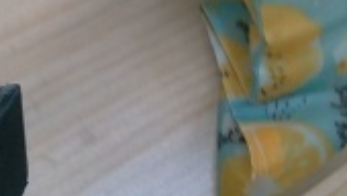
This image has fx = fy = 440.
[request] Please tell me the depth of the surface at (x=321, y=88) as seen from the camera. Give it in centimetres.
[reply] 15.6
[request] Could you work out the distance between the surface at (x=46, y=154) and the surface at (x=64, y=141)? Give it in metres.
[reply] 0.008
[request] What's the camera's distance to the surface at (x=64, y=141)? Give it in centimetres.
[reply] 16.3
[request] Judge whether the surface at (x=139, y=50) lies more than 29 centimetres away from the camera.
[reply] no
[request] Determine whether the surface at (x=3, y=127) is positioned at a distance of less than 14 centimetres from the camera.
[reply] yes
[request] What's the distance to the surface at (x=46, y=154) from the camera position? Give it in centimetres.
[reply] 16.0
